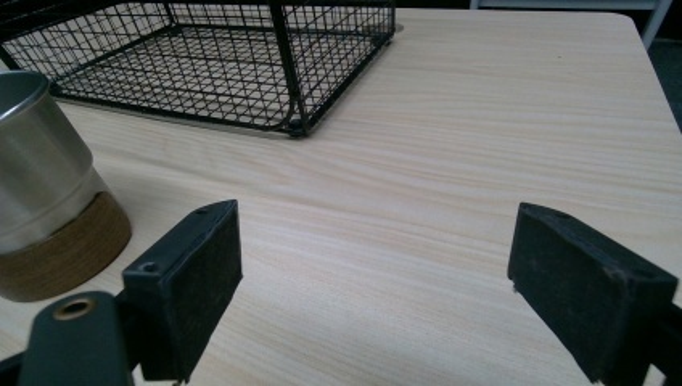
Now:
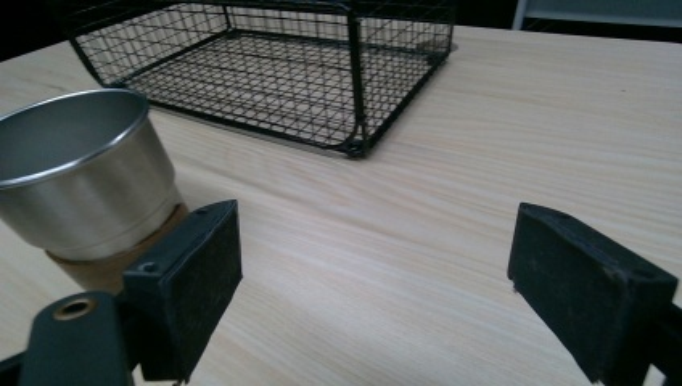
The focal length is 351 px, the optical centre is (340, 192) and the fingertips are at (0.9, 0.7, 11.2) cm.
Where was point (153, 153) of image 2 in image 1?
[57, 133]
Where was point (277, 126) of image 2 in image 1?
[216, 113]
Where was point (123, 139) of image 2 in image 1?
[13, 114]
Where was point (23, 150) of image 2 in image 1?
out of view
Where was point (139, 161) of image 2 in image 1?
[38, 141]
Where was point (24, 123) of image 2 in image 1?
out of view
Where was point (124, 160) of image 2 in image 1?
[18, 138]
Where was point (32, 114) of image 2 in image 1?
out of view
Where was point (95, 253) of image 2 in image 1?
[3, 246]
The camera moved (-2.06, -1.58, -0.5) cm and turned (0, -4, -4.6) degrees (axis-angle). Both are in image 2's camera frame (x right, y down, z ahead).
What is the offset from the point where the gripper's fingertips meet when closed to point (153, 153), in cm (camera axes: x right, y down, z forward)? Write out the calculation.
Same point in image 1: (57, 133)
Lens distortion: small
Corrected for the turn = (57, 133) rotated by (0, 4, 4.6) degrees = (101, 116)
Parallax in x = 101 - 153 = -52 px
Pixels from centre = 101 - 340 = -239 px
Depth = (focal length * move right - pixels from centre * move ahead) / parallax = (351 * (-2.06) - (-239) * (-0.5)) / (-52) = (-723.06 - 119.5) / (-52) = -842.56 / (-52) = 16.2 cm
Right of the camera = (x - centre x) * depth / focal length = (153 - 340) * 16.2 / 351 = -8.6 cm
Down from the camera = (y - centre y) * depth / focal length = (153 - 192) * 16.2 / 351 = -1.8 cm
Offset = (right, down, depth) - fingertips = (-8.6, -1.8, 16.2) - (0.9, 0.7, 11.2) = (-9.5, -2.5, 5.0) cm
Between the fingers? no
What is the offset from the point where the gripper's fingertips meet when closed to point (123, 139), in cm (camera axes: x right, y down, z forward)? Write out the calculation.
Same point in image 1: (13, 114)
Lens distortion: small
Corrected for the turn = (13, 114) rotated by (0, 4, 4.6) degrees = (63, 95)
Parallax in x = 63 - 123 = -60 px
Pixels from centre = 63 - 340 = -277 px
Depth = (focal length * move right - pixels from centre * move ahead) / parallax = (351 * (-2.06) - (-277) * (-0.5)) / (-60) = (-723.06 - 138.5) / (-60) = -861.56 / (-60) = 14.4 cm
Right of the camera = (x - centre x) * depth / focal length = (123 - 340) * 14.4 / 351 = -8.9 cm
Down from the camera = (y - centre y) * depth / focal length = (139 - 192) * 14.4 / 351 = -2.2 cm
Offset = (right, down, depth) - fingertips = (-8.9, -2.2, 14.4) - (0.9, 0.7, 11.2) = (-9.8, -2.9, 3.2) cm
Between the fingers? no
